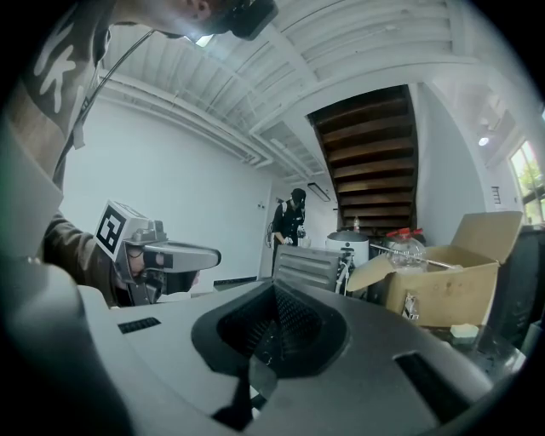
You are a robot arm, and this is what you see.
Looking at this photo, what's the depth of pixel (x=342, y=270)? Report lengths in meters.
Looks like 0.74 m.

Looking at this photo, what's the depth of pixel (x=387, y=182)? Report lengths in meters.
Looks like 1.48 m.

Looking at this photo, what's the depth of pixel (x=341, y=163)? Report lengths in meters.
Looks like 1.75 m.

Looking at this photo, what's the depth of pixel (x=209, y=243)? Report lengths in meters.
Looks like 1.83 m.

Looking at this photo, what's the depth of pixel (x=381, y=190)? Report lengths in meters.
Looks like 1.68 m.

